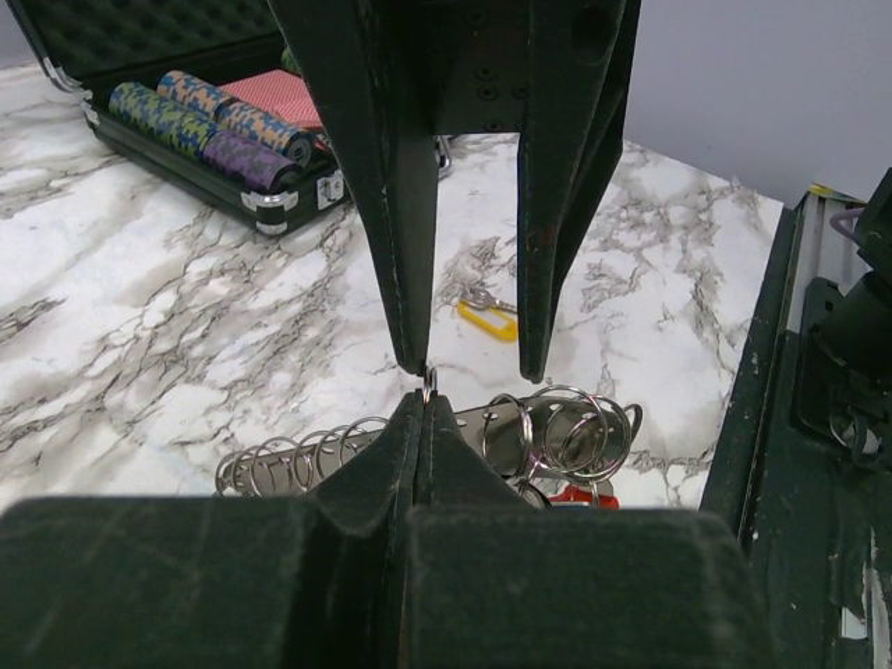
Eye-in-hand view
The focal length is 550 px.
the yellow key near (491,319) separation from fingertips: 9 inches
